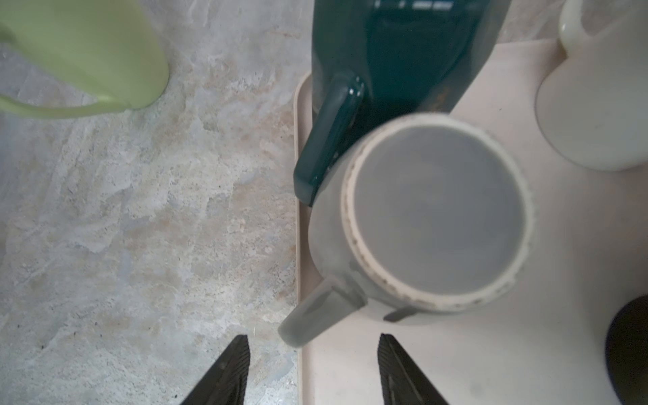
the beige tray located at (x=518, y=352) approach depth from the gripper tips	35 mm
Up/down (gripper camera) from the gripper axis to the mug located at (x=422, y=225)	up
finger alignment to the beige tray	right by 135 mm, down by 55 mm
fingertip-to-mug located at (x=422, y=225) lateral offset	right by 31 mm
